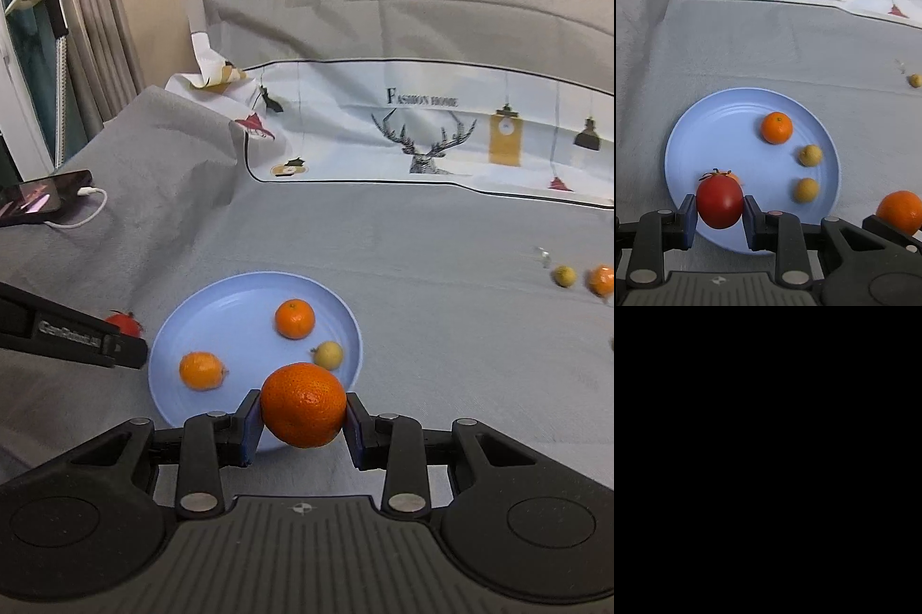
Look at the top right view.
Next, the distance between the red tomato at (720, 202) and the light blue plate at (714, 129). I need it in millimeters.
180 millimeters

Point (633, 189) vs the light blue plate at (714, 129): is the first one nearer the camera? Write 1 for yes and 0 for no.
1

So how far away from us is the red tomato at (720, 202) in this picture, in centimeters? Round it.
13 centimeters

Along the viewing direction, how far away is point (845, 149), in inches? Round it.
14 inches

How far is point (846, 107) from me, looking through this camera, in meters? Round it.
0.38 meters

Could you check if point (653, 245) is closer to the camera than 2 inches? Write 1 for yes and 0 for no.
0

